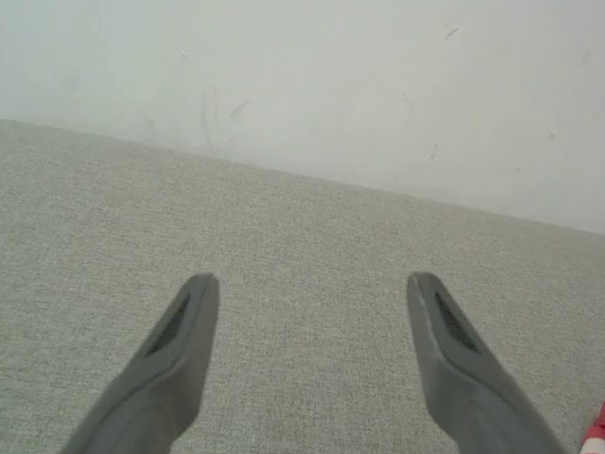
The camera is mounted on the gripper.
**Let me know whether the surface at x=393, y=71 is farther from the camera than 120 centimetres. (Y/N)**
N

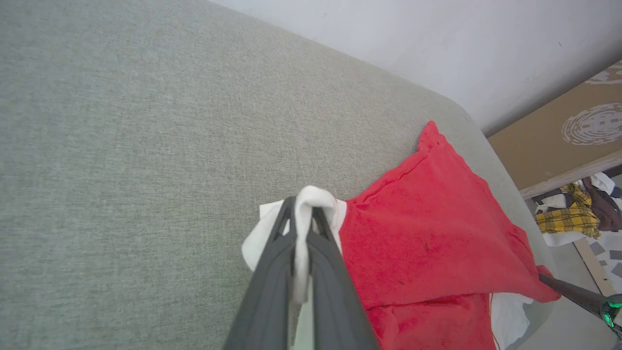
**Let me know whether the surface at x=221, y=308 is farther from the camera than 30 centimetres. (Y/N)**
N

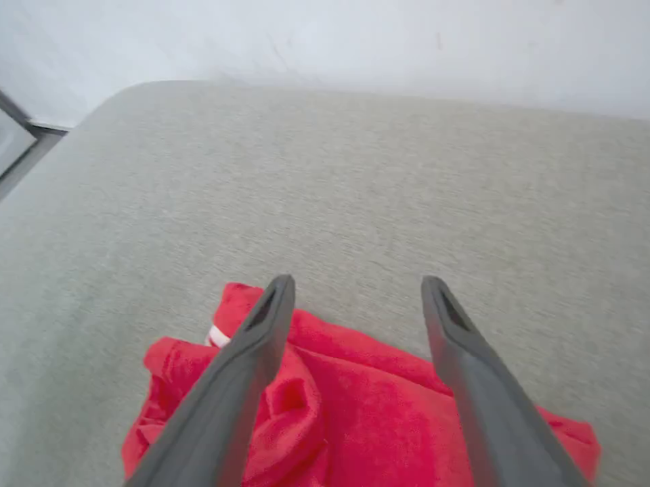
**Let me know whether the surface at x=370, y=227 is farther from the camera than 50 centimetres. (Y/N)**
N

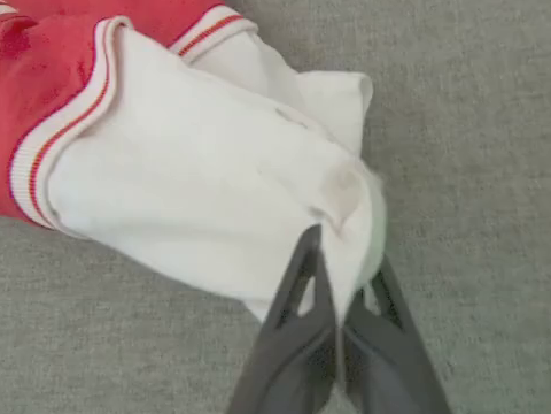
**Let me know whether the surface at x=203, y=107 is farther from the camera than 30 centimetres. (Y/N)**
N

